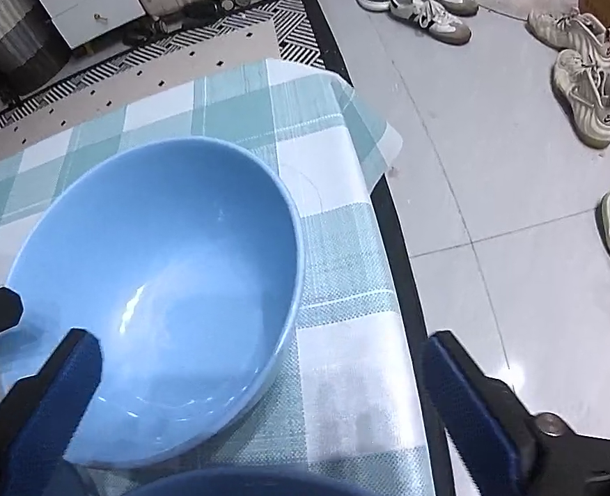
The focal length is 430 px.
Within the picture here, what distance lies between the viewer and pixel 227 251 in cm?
25.6

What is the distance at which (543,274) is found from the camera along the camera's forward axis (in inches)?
25.41

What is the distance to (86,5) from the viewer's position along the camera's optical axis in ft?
3.89

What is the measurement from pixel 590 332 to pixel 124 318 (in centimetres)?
67.9

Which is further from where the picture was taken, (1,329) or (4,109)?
(4,109)

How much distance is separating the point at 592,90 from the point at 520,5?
0.50 m

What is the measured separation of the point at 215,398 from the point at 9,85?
1.82 meters

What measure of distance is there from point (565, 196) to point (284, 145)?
650mm

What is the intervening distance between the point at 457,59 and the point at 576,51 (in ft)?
1.03

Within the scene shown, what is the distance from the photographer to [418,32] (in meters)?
1.02

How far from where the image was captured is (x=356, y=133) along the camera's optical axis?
35.5cm

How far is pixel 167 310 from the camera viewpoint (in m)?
0.25

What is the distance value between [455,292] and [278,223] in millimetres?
559

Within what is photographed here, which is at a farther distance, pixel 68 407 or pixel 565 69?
pixel 565 69

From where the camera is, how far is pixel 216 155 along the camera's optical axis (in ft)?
0.67

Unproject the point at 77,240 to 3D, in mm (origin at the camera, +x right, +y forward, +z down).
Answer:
(-131, 220, -3)

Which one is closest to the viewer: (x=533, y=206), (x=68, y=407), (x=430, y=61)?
(x=68, y=407)

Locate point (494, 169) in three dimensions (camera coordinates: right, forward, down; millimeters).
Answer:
(376, 766, -146)

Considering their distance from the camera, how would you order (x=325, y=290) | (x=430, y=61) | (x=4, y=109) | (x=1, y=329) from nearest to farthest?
(x=1, y=329)
(x=325, y=290)
(x=430, y=61)
(x=4, y=109)

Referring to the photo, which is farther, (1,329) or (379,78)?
(379,78)

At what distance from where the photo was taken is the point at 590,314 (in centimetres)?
58.9

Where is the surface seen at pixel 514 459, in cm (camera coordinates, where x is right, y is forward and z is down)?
(4.2, 6.9, 4.2)

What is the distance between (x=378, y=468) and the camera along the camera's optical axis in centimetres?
18.4
